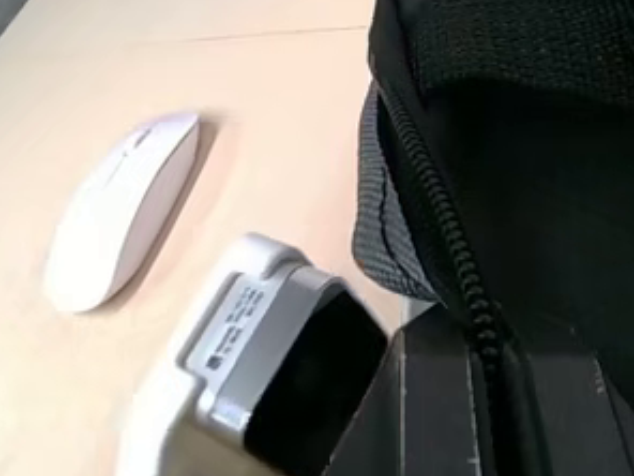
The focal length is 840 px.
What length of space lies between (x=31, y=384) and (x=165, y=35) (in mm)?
228

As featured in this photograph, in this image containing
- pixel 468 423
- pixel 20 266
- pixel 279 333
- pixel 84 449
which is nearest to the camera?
pixel 468 423

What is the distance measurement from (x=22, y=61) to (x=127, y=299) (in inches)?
13.69

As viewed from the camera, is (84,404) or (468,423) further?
(84,404)

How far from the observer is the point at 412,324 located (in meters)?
0.084

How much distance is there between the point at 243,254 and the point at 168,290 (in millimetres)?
176

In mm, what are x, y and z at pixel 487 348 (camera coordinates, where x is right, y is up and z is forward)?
(17, -11, 81)

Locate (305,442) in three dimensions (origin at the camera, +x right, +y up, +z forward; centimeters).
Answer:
(-0.2, -4.6, 19.0)

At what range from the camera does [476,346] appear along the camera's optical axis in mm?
81

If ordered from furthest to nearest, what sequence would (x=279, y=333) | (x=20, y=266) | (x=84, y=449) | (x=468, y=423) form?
(x=20, y=266), (x=84, y=449), (x=279, y=333), (x=468, y=423)

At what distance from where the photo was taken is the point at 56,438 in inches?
13.69

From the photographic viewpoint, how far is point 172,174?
1.323 ft

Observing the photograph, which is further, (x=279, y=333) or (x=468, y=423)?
(x=279, y=333)

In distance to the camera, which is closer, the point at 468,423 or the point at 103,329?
the point at 468,423

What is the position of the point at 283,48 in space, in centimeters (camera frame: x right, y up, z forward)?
(-1.6, 9.3, 41.9)

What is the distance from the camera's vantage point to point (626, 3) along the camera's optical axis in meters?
0.117

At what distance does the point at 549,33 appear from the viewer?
11.9 cm

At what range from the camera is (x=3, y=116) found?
61.0 centimetres

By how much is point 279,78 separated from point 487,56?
29.5 centimetres

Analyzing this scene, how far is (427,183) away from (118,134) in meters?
0.393

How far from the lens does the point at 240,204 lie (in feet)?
1.204

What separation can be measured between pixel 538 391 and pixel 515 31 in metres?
0.066

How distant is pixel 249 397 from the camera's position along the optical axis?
175 mm
